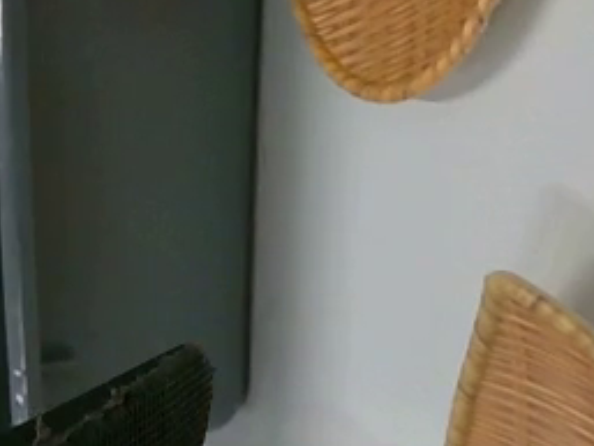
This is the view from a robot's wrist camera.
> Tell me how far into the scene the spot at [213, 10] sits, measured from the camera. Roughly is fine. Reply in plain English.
The spot at [213, 10] sits 52 cm from the camera.
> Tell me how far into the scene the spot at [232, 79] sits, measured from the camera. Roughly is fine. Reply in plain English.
The spot at [232, 79] sits 54 cm from the camera.
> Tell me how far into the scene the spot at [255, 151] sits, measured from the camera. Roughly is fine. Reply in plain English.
The spot at [255, 151] sits 56 cm from the camera.
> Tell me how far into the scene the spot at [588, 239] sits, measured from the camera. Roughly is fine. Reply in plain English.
The spot at [588, 239] sits 33 cm from the camera.
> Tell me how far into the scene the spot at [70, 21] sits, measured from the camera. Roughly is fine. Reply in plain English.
The spot at [70, 21] sits 47 cm from the camera.
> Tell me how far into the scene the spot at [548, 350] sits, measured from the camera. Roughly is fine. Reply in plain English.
The spot at [548, 350] sits 32 cm from the camera.
